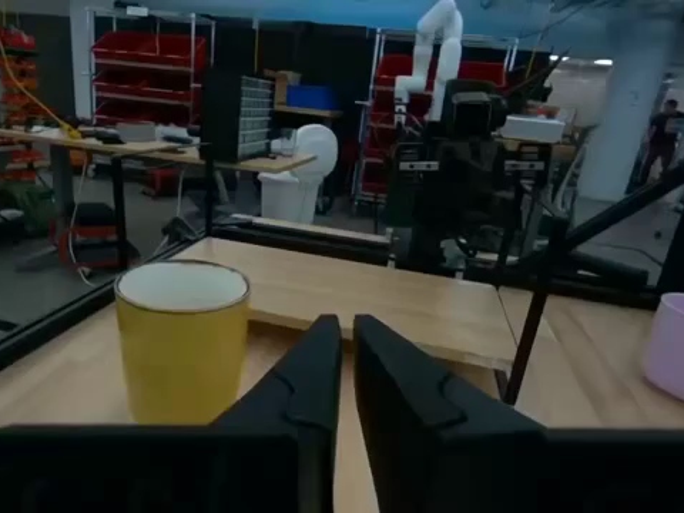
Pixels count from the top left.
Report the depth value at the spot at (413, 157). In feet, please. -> 1.9ft
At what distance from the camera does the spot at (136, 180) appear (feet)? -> 15.1ft
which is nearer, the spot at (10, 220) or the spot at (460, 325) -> the spot at (460, 325)
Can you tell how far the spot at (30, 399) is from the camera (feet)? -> 1.1ft
